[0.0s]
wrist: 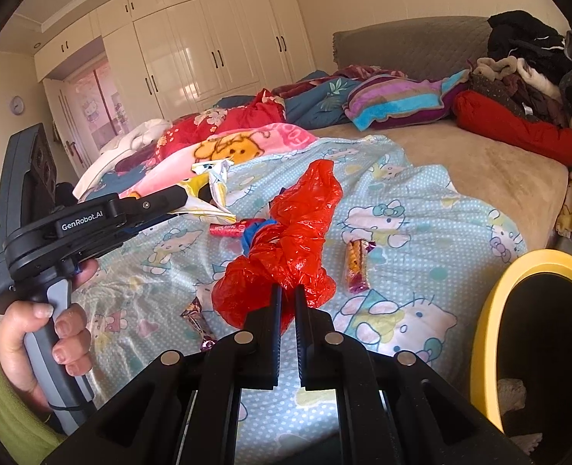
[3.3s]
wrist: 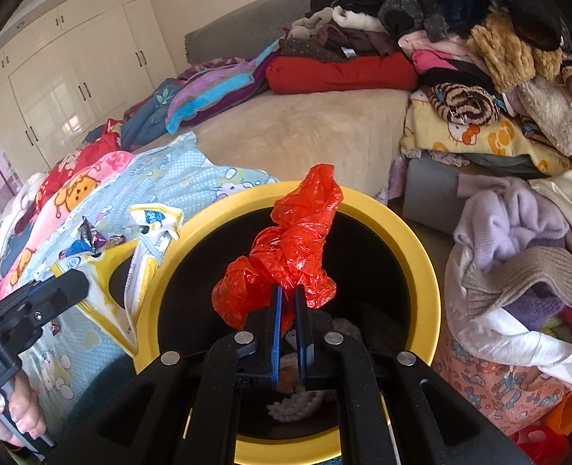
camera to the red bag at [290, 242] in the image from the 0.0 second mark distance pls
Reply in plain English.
Measured from the camera, the red bag at [290, 242] in the image from the 0.0 second mark is 5.4 in away.
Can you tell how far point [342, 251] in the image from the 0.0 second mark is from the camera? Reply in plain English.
The camera sees point [342, 251] in the image from the 0.0 second mark at a depth of 11.2 in.
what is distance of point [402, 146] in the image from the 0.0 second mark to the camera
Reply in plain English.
In camera coordinates, point [402, 146] in the image from the 0.0 second mark has a depth of 21.1 in.
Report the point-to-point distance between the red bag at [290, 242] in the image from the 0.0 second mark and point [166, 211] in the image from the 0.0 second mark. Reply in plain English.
Measured point to point, the red bag at [290, 242] in the image from the 0.0 second mark and point [166, 211] in the image from the 0.0 second mark are 3.9 in apart.
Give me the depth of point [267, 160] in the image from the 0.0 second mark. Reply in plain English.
Measured from the camera, point [267, 160] in the image from the 0.0 second mark is 23.2 in away.
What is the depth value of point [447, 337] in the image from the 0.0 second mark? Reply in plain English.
The distance from the camera to point [447, 337] in the image from the 0.0 second mark is 6.7 in.
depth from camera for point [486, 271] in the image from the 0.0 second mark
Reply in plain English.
Point [486, 271] in the image from the 0.0 second mark is at a depth of 7.8 in.
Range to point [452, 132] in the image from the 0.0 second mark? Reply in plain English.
Looking through the camera, point [452, 132] in the image from the 0.0 second mark is about 21.9 in away.
